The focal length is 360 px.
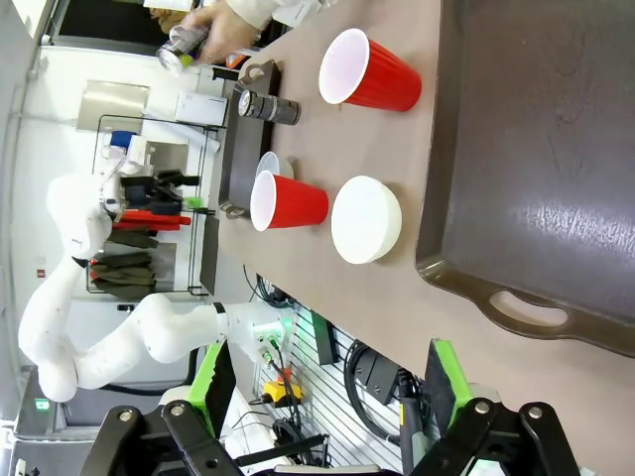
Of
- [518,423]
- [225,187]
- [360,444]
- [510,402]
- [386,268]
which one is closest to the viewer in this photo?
[518,423]

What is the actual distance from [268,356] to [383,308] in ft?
1.922

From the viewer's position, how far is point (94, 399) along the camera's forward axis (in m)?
3.819

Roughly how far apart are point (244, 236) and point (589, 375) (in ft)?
2.647

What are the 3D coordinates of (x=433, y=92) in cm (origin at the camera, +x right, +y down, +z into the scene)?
(13.7, -19.0, 40.5)

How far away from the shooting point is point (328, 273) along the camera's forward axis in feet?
1.923

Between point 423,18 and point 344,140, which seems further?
point 344,140

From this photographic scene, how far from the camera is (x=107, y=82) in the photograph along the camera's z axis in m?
3.965

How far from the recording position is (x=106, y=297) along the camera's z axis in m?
4.000

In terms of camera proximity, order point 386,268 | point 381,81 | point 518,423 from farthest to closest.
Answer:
point 386,268 → point 381,81 → point 518,423

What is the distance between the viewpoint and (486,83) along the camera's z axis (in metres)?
0.336

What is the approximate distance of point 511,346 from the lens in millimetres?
318

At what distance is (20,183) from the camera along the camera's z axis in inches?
135.47

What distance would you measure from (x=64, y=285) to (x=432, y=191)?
2.495 ft

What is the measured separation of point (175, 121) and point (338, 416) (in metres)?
4.770

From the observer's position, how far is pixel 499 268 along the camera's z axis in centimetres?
33.1

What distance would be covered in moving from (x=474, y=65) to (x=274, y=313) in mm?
821

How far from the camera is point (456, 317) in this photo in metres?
0.378

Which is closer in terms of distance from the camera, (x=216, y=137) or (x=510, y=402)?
(x=510, y=402)

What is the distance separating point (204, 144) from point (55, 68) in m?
2.560

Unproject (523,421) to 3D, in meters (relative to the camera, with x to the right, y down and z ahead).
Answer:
(0.058, 0.051, 0.084)

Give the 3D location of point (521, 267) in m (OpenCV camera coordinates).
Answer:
(0.191, 0.020, 0.310)

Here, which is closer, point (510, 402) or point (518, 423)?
point (518, 423)
